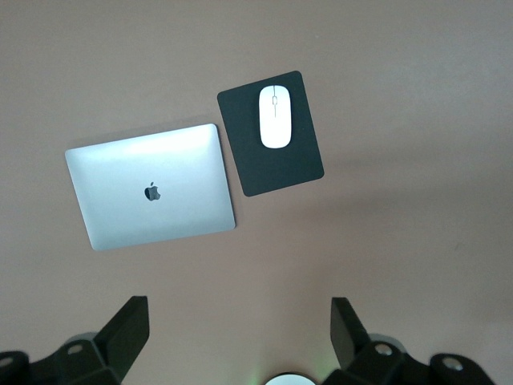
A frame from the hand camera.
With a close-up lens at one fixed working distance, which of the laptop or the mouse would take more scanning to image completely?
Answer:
the laptop
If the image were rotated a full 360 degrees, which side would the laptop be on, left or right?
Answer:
left
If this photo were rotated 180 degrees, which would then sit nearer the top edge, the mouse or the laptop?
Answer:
the laptop
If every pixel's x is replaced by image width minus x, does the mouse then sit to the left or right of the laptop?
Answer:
left
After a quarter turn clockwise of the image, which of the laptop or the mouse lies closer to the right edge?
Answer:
the mouse
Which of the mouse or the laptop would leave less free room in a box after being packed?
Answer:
the laptop
